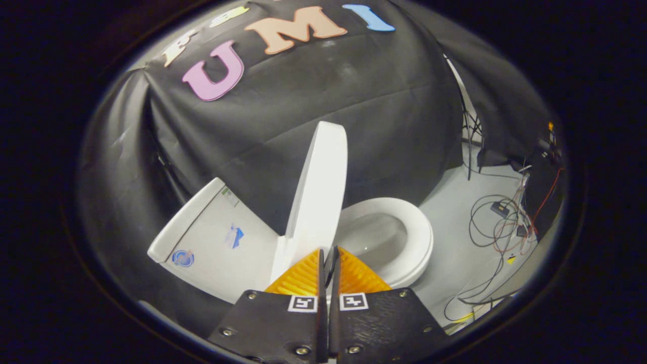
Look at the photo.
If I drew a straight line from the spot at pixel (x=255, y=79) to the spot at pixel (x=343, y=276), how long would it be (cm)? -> 74.5
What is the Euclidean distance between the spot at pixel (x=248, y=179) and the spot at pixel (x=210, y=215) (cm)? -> 40.3
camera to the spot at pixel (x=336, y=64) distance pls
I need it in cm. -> 45.9
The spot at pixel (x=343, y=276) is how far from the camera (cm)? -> 9.6
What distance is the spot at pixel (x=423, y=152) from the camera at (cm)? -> 68.9
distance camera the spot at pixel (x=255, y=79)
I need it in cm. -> 47.0
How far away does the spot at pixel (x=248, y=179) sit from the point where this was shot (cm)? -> 71.2
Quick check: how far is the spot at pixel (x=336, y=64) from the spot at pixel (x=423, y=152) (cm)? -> 59.7
